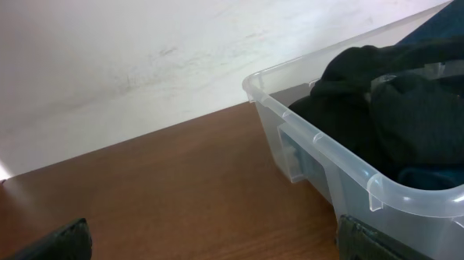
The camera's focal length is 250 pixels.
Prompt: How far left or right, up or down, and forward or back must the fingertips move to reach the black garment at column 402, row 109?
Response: Right: 5.3 inches, up: 0.5 inches, forward: 4.0 inches.

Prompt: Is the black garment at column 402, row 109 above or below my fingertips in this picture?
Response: Above.

